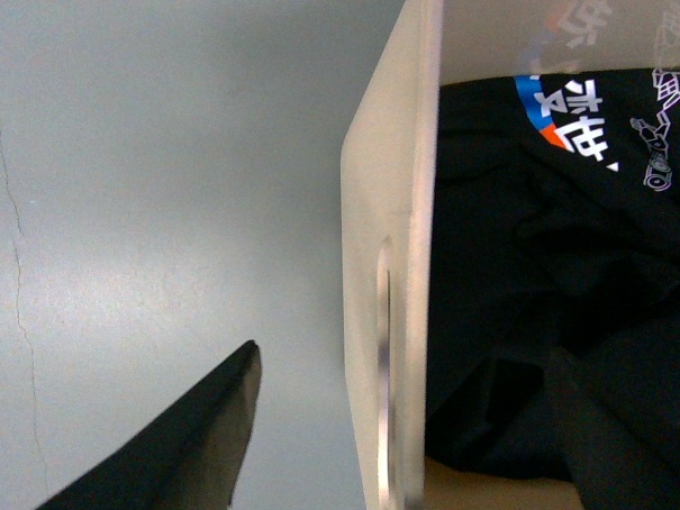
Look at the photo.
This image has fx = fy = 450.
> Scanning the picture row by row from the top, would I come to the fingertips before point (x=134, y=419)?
Yes.
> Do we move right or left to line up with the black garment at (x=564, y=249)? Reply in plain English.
Right!
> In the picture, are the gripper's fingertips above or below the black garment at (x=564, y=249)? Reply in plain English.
In the picture, the gripper's fingertips are below the black garment at (x=564, y=249).
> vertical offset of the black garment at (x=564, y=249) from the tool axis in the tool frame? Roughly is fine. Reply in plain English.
Move 0.05 m down.
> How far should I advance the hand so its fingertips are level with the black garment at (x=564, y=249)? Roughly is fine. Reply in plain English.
0.16 m in the pointing direction.
